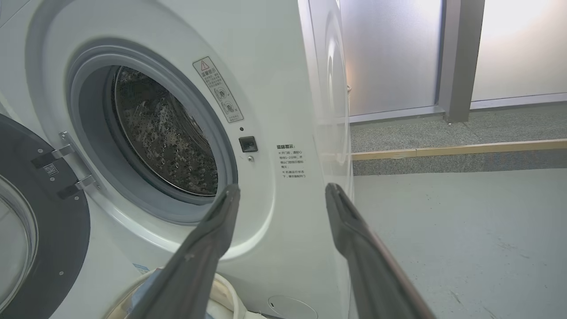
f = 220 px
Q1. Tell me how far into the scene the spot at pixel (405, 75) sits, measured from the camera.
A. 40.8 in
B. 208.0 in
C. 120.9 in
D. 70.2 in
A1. A. 40.8 in

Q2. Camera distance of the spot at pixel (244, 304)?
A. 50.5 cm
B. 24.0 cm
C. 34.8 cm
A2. A. 50.5 cm

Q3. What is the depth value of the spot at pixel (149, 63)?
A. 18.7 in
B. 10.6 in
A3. B. 10.6 in

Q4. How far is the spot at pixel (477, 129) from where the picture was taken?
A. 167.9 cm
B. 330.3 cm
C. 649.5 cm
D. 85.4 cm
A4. D. 85.4 cm

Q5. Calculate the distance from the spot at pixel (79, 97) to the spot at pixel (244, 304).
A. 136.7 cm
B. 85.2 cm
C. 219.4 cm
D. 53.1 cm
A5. D. 53.1 cm

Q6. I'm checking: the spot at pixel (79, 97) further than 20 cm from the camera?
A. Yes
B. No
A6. A. Yes

